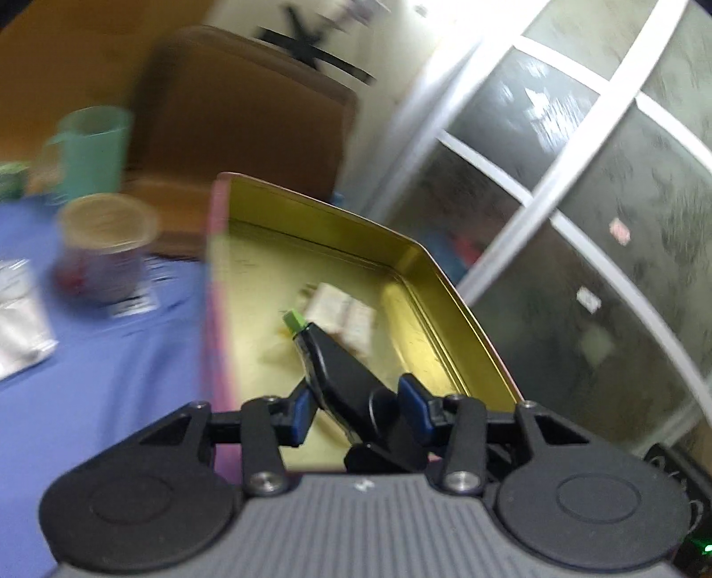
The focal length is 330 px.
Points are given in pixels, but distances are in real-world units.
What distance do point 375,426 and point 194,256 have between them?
0.888ft

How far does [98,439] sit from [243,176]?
0.937ft

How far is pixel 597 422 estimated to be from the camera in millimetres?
418

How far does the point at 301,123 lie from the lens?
0.443 m

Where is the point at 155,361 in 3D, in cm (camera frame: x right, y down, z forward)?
(-14.5, 3.9, 19.7)

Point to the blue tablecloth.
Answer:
(111, 356)

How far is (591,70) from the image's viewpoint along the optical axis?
371 mm

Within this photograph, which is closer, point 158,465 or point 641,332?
point 158,465

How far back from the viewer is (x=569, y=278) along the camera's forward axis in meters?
0.442

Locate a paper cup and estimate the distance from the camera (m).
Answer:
(105, 249), 0.178 m

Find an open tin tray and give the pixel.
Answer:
(427,262)

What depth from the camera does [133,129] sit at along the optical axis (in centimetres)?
29.5

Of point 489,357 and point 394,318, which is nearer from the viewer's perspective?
point 489,357

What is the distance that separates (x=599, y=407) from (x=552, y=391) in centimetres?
8.8

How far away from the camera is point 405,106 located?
22.38 inches

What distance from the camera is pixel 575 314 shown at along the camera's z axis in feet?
1.443

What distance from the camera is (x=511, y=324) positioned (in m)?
0.508

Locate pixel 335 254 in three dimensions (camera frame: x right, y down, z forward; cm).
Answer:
(-3.8, -6.9, 44.9)

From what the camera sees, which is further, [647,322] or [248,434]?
[647,322]

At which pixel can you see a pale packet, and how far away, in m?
(343,311), 0.295 m

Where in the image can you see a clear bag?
[20, 320]

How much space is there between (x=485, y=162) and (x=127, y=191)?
22.49 inches

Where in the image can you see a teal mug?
(91,151)
